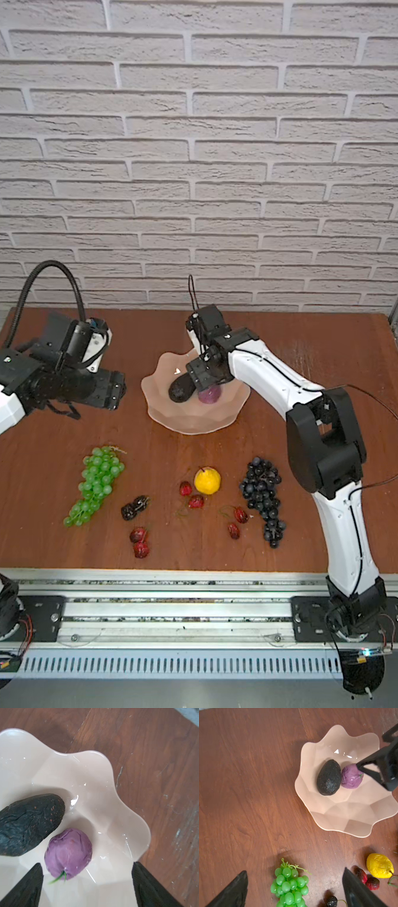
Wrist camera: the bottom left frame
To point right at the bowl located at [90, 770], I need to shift 0 centimetres right and 5 centimetres up.
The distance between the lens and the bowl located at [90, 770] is 15 centimetres.
